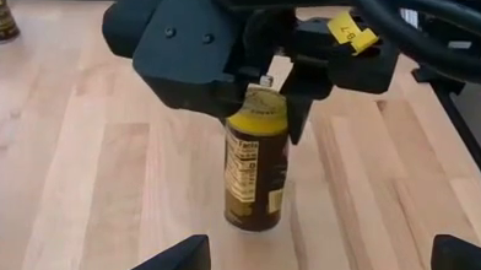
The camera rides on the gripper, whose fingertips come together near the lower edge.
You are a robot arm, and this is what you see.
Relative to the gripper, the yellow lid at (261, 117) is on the left.
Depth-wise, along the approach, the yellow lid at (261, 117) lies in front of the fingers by 18 cm.
